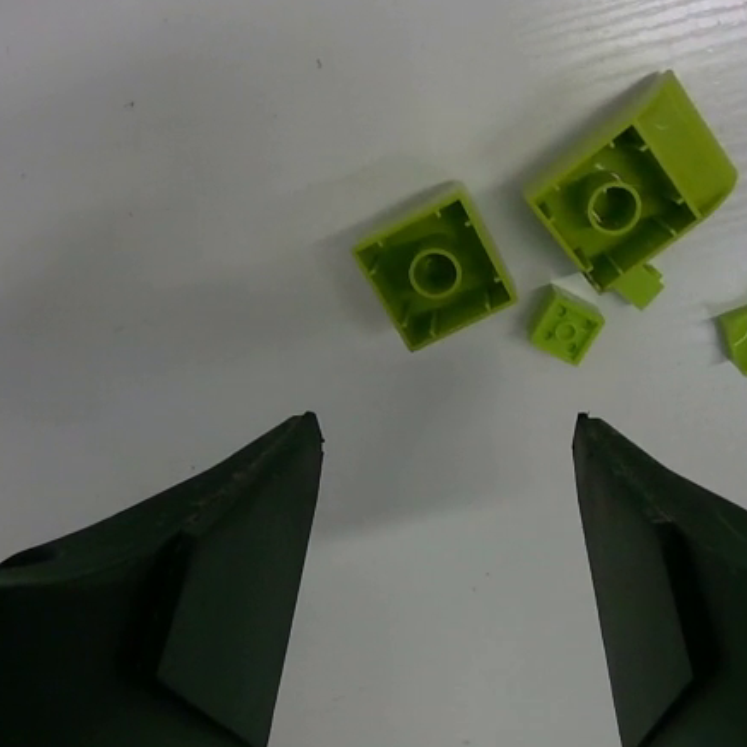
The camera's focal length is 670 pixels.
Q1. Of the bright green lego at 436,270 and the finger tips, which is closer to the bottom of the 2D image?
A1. the finger tips

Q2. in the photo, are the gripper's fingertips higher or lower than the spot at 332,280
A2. lower

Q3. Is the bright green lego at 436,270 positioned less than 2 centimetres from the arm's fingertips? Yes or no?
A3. no

